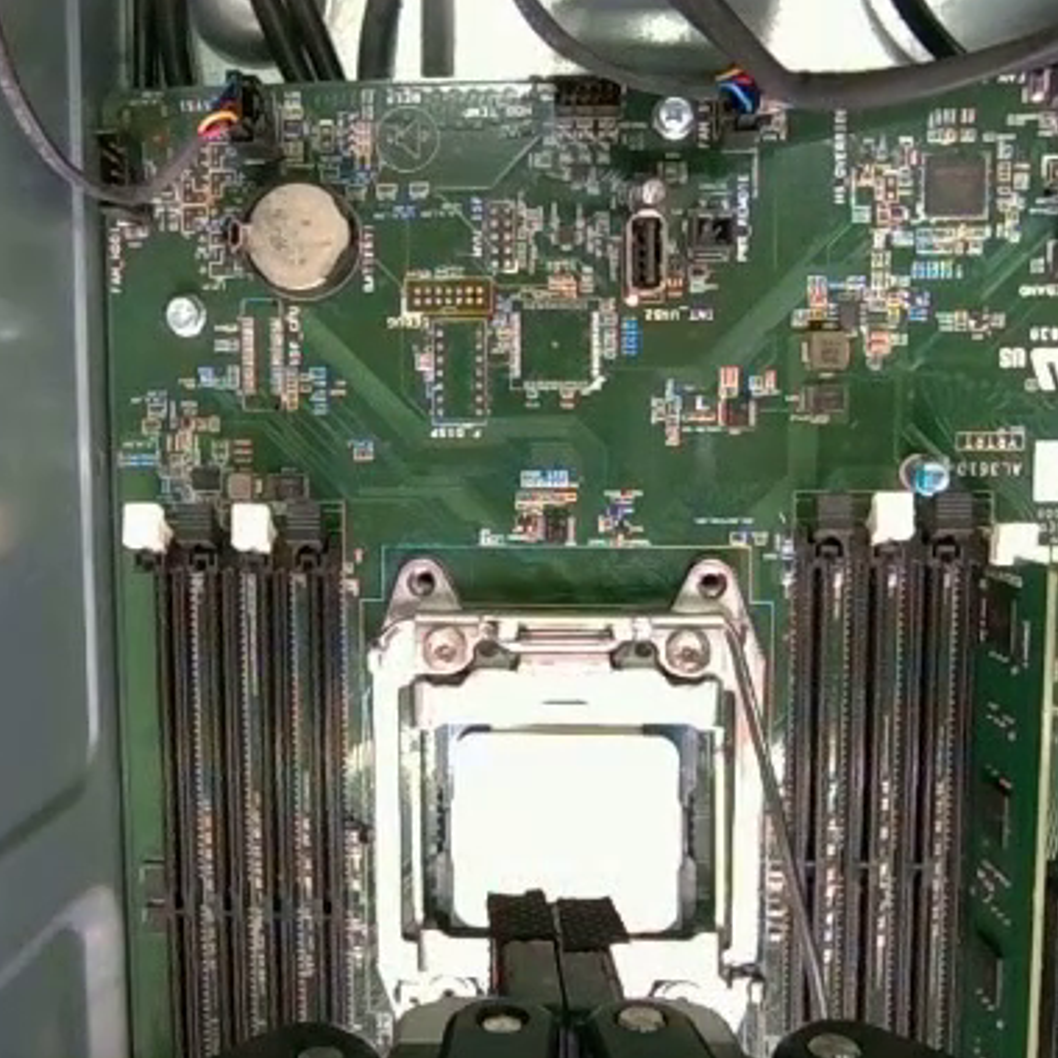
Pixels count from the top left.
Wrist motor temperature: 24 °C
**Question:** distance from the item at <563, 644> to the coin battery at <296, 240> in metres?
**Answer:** 0.091 meters.

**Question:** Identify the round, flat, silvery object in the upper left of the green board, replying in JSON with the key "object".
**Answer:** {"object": "coin cell battery"}

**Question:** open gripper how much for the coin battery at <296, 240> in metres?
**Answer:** 0.020 meters.

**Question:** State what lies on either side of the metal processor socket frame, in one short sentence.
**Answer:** Dark memory slots lie on both sides of the socket frame.

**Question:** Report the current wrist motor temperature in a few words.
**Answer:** 24 °C

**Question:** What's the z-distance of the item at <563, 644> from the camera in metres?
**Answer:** 0.210 meters.

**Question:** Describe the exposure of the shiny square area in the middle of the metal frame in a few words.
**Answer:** Overexposed, washed out to white.

